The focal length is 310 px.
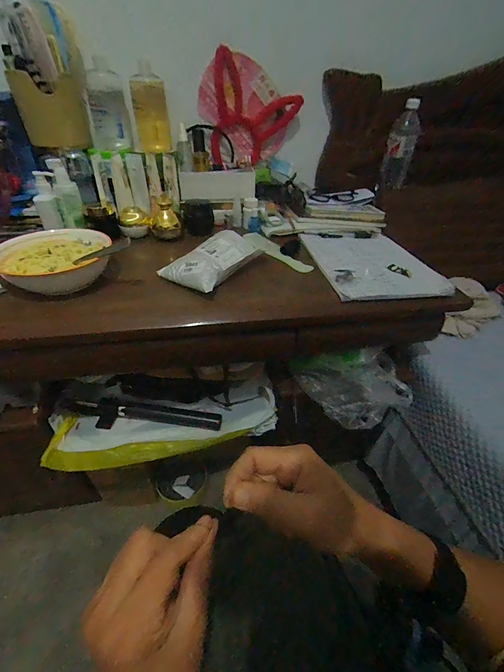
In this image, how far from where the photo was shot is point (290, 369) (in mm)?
662

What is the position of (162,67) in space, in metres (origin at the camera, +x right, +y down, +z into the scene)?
(-0.193, -0.578, 0.661)

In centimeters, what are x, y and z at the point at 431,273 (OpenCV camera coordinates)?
(33.9, -11.8, 58.1)

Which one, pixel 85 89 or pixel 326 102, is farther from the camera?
pixel 326 102

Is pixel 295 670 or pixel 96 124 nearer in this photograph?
pixel 295 670

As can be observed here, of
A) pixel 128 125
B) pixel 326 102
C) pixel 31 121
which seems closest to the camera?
pixel 31 121

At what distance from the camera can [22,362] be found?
0.564m

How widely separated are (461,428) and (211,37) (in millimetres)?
975

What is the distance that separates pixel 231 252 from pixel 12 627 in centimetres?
104.7

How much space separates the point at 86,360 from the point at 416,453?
2.566 feet

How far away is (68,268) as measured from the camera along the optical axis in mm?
489

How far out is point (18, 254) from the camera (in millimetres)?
485

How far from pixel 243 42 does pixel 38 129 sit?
0.485 meters

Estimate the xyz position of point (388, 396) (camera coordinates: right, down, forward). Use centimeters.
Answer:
(27.1, 12.0, 60.8)

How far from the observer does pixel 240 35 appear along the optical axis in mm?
683

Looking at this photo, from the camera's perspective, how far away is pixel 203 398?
703 millimetres

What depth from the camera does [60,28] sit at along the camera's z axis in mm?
566

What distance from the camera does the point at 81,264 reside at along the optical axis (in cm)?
49.6

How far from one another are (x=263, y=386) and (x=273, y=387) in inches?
0.92

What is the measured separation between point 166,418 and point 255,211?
0.519 metres

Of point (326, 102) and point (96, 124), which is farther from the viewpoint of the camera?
point (326, 102)

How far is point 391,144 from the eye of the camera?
82.1 centimetres

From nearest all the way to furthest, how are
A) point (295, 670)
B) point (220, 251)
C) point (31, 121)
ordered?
1. point (295, 670)
2. point (220, 251)
3. point (31, 121)
